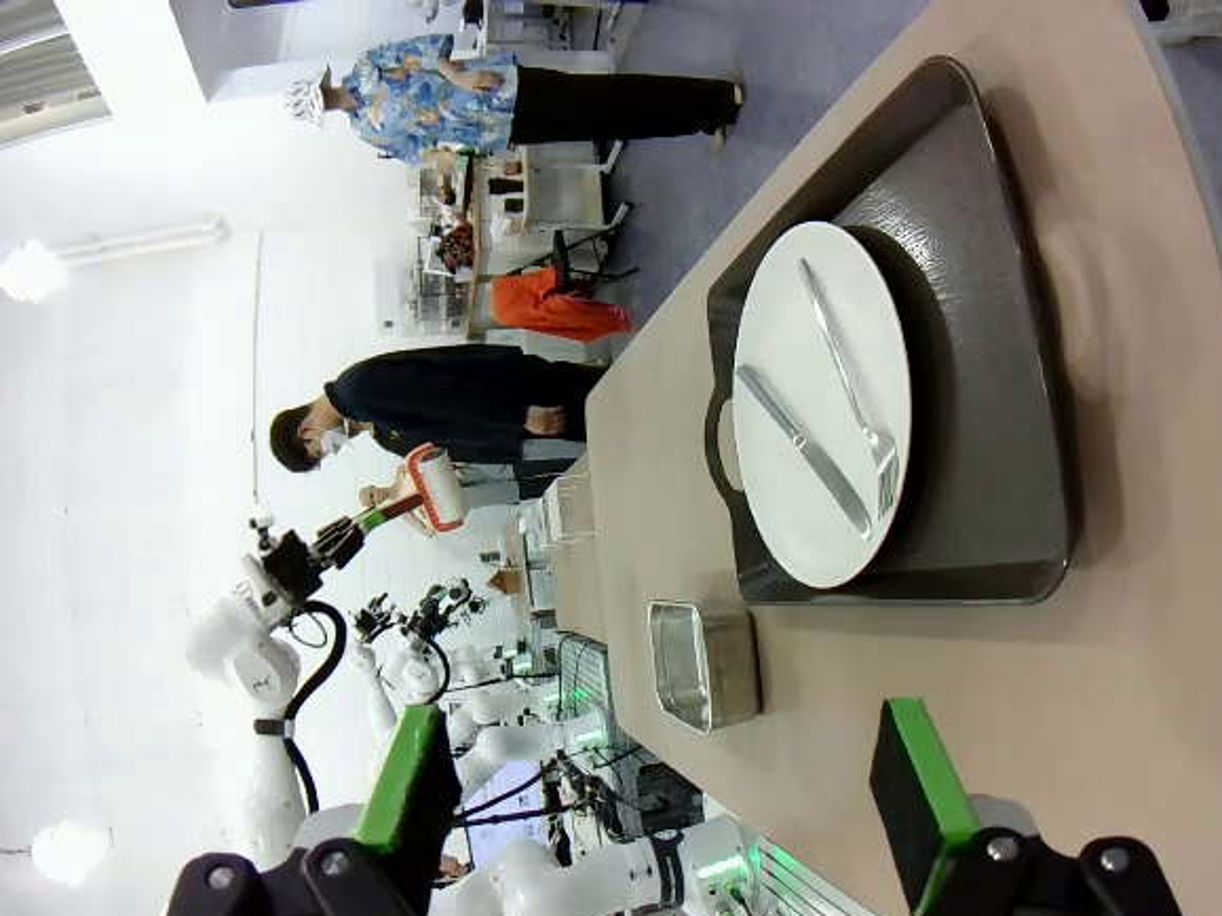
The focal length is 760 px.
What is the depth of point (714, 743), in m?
0.851
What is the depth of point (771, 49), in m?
2.287
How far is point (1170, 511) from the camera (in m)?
0.281
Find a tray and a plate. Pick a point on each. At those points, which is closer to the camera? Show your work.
Tray: pixel (917, 180), depth ≈ 41.8 cm
Plate: pixel (805, 526), depth ≈ 56.4 cm
Compare the depths: 41.8 < 56.4
Closer to the camera: tray
